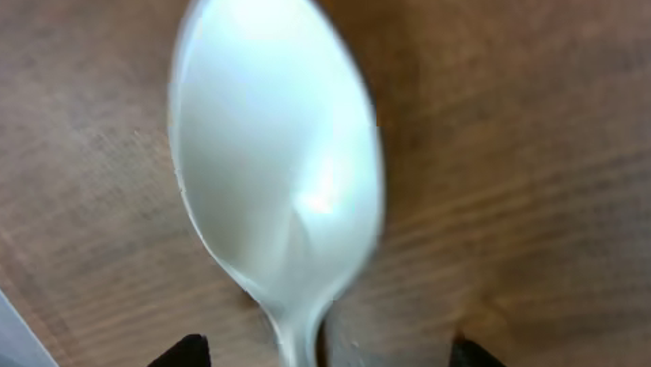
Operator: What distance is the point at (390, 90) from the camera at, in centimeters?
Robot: 8.2 cm, roughly.
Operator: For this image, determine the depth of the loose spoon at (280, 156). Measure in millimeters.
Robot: It's about 81 mm away.
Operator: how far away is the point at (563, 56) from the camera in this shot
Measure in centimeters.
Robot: Somewhere near 7.5 cm.
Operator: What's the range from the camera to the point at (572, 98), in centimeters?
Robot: It's roughly 7.7 cm from the lens.
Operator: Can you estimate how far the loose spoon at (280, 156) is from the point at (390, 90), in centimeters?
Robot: 2.4 cm or so.
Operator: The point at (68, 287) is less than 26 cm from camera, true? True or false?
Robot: true
